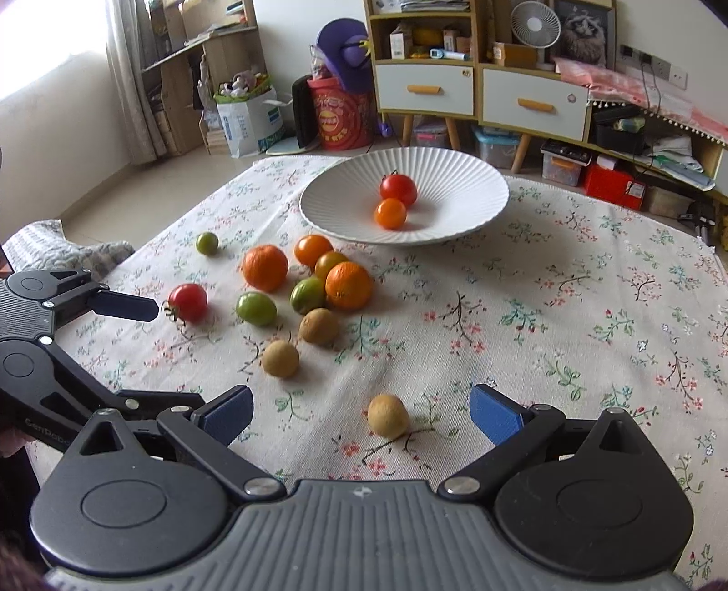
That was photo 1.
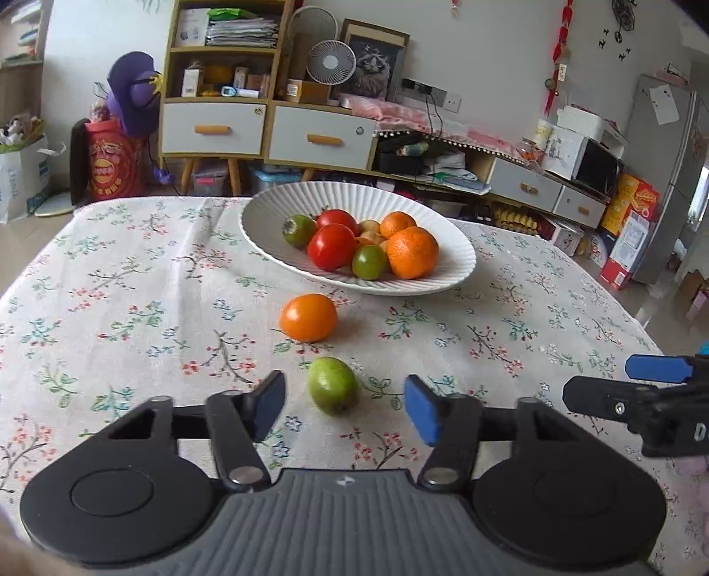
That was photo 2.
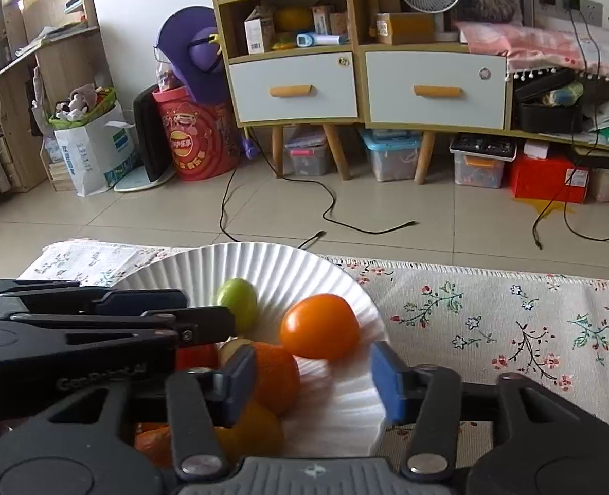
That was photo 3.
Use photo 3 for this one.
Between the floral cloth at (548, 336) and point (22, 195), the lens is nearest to the floral cloth at (548, 336).
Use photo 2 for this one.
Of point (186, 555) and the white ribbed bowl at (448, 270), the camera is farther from the white ribbed bowl at (448, 270).
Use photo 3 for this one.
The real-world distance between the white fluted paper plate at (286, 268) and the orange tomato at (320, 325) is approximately 7.6 centimeters.
